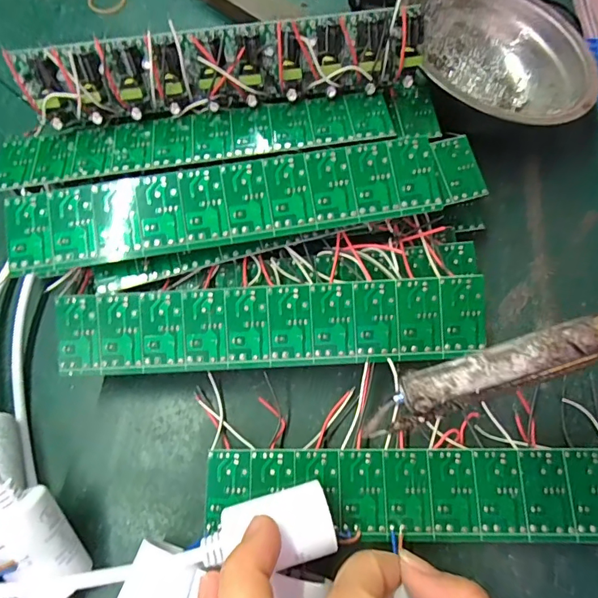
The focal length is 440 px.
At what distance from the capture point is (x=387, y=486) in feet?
0.656

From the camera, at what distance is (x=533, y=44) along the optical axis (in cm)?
30.1

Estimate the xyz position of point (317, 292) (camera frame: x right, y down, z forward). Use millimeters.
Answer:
(9, -3, 212)

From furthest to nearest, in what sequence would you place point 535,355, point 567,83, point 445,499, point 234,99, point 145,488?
1. point 567,83
2. point 234,99
3. point 145,488
4. point 445,499
5. point 535,355

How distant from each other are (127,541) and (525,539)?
181mm

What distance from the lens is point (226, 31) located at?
0.732ft

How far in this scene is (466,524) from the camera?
7.62 inches

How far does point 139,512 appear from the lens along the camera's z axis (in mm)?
214

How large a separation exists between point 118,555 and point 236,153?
20.1 centimetres

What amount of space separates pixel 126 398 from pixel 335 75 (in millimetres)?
202

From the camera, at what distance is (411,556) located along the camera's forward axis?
0.571ft

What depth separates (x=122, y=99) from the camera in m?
0.228

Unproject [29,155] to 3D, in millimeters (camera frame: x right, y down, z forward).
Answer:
(-140, -75, 232)

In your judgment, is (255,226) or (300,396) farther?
(300,396)

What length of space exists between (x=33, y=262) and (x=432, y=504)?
0.697 ft

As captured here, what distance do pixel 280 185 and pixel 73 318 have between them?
119 millimetres

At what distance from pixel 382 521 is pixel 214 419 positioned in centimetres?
9.5

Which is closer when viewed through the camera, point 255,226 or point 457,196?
point 255,226

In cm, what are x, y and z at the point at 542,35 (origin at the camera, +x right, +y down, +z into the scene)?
(16.1, -17.4, 29.7)

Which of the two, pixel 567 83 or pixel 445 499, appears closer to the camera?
pixel 445 499

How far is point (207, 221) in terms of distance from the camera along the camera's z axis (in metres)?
0.209

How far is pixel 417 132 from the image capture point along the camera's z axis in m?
0.245

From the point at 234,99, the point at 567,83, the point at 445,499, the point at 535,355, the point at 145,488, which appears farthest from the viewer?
the point at 567,83
